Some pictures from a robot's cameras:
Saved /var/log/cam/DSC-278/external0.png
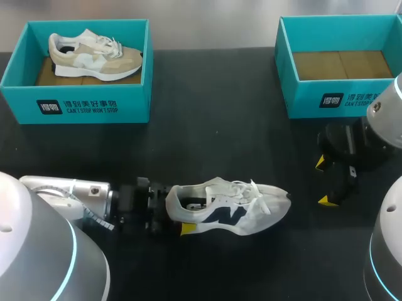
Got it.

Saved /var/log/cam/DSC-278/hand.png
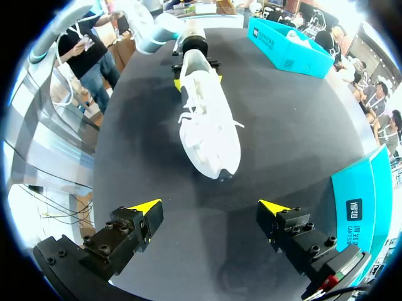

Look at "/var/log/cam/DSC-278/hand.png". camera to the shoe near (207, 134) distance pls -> 21 centimeters
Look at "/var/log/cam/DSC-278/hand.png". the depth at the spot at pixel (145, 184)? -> 25 centimeters
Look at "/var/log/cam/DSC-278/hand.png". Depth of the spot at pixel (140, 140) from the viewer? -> 29 centimeters
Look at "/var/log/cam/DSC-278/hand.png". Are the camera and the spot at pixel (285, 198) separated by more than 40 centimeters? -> No
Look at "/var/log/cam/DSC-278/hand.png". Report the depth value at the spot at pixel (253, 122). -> 30 centimeters
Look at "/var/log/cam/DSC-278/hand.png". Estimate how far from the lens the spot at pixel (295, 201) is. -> 23 centimeters
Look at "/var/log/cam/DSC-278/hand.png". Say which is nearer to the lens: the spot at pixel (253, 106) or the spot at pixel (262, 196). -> The spot at pixel (262, 196)
